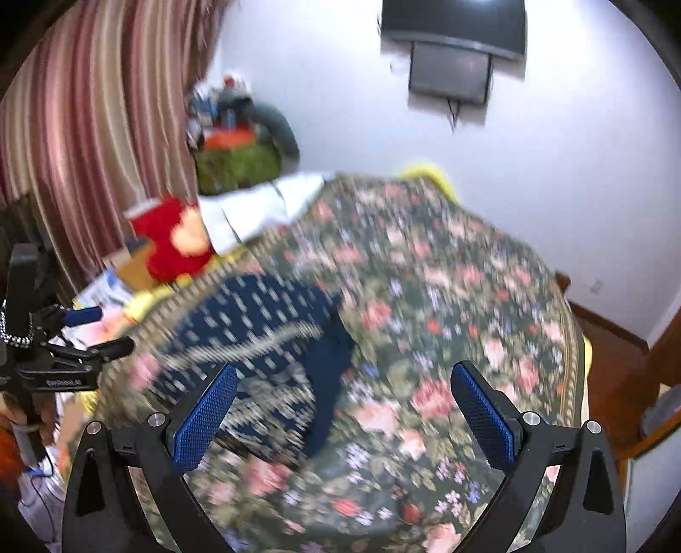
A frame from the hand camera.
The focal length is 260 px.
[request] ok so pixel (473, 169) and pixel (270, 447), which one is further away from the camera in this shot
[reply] pixel (473, 169)
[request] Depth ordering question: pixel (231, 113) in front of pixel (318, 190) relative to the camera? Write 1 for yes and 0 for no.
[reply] 0
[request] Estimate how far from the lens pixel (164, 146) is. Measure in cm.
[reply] 123.6
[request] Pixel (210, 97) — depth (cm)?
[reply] 125.1
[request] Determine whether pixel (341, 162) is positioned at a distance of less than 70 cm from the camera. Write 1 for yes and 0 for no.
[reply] 0
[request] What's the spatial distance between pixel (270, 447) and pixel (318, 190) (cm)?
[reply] 70.1
